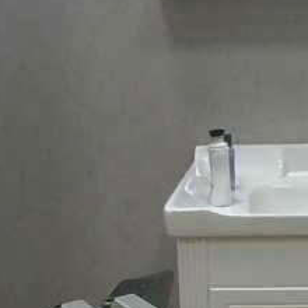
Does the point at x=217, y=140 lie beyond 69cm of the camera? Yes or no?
yes
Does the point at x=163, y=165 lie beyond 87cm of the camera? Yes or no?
yes
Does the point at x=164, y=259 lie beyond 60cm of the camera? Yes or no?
yes
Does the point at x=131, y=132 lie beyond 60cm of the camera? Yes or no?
yes
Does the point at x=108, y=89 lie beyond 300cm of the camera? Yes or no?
no
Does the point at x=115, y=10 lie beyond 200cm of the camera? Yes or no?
no
